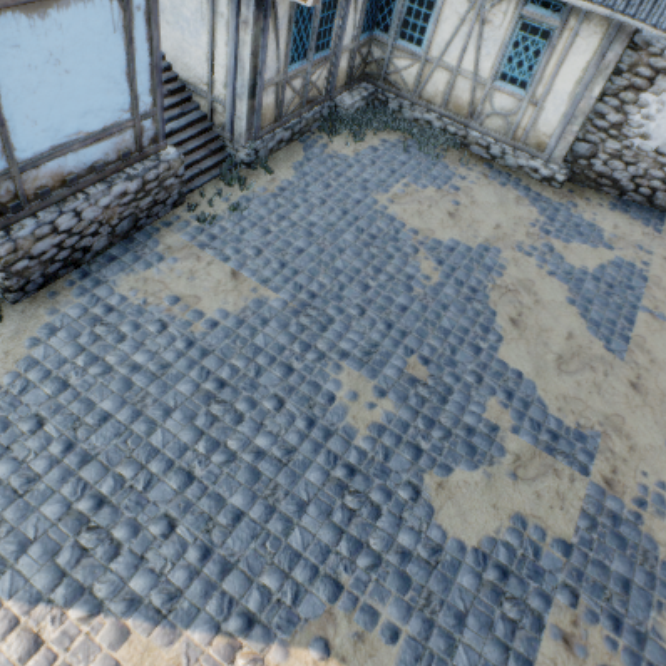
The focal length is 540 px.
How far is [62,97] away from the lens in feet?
21.3

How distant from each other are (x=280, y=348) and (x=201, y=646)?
3.74 m

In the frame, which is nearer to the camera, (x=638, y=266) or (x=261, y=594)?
(x=261, y=594)

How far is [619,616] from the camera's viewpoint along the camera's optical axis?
5933 millimetres

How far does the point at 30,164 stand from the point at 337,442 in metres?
5.14

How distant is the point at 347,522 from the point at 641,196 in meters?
10.4

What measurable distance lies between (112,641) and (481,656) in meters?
3.55

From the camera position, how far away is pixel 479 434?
719 cm

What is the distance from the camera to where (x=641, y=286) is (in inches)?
398

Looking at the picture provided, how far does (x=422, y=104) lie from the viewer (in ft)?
41.2

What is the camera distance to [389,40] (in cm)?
1213

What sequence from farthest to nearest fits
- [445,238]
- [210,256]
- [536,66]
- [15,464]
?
[536,66], [445,238], [210,256], [15,464]

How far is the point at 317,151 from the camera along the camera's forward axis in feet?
36.8

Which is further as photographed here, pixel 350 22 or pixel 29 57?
pixel 350 22

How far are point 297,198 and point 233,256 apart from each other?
6.91 ft

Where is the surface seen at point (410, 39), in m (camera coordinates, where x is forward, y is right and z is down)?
(11.89, 1.72, -6.53)

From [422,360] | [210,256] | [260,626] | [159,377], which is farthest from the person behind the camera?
[210,256]

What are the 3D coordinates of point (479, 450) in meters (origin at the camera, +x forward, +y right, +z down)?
(7.02, 1.90, 1.53)

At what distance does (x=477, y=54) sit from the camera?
1133 cm

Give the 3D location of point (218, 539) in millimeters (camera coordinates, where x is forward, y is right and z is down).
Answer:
(5652, -1217, 2184)

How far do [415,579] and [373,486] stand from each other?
3.64ft

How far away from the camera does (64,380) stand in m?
6.55

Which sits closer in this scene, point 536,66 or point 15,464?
point 15,464
